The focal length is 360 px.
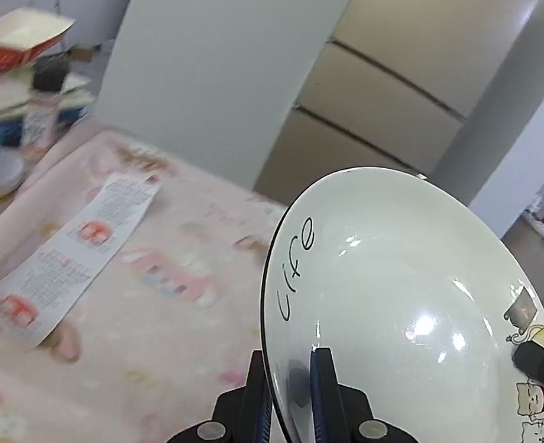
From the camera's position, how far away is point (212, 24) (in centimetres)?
147.8

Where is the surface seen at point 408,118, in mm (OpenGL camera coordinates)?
(437, 343, -1092)

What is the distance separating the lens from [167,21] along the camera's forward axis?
1.478 metres

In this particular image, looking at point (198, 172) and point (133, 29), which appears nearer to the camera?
point (198, 172)

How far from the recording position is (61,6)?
2.232 metres

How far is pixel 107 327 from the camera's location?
22.0 centimetres

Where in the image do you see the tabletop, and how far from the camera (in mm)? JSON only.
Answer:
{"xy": [126, 339], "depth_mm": 219}

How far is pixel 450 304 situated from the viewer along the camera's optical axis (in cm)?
19.2

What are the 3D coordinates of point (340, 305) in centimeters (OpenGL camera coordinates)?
(3.1, -3.8, -15.9)

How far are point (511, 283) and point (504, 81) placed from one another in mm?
1592

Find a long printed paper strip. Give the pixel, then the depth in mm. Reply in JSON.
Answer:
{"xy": [78, 256], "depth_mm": 257}

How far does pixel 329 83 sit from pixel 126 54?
1.092 m

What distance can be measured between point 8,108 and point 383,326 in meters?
0.396

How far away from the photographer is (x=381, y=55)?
1010mm

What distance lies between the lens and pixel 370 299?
0.557ft

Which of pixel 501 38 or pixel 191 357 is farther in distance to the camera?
pixel 501 38

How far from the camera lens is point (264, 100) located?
164.1 cm

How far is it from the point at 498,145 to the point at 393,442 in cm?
149.7

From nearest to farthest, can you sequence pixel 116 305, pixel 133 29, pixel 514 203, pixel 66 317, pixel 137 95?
pixel 66 317 → pixel 116 305 → pixel 514 203 → pixel 133 29 → pixel 137 95
